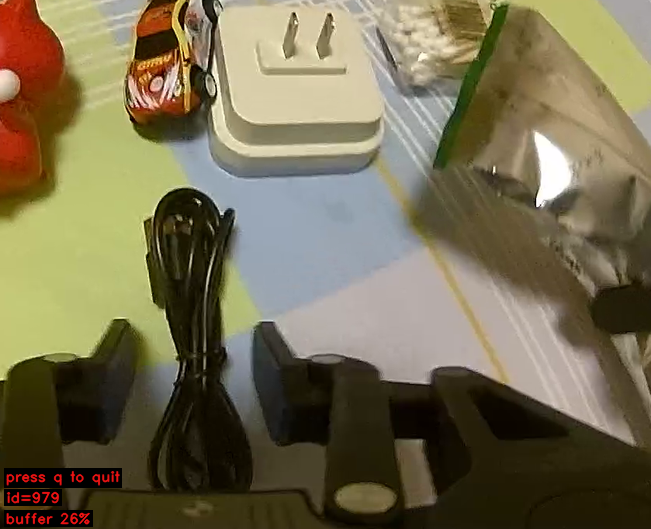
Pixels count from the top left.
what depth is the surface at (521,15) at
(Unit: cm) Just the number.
18.5

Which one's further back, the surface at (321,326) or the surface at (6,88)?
surface at (321,326)

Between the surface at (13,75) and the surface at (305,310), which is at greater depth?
surface at (305,310)

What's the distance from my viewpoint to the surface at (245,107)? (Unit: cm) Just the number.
18.5

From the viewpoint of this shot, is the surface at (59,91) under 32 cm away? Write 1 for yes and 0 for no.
1

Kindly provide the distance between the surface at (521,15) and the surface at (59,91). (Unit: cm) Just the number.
17.5

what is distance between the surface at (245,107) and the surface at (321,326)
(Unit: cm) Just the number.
7.7

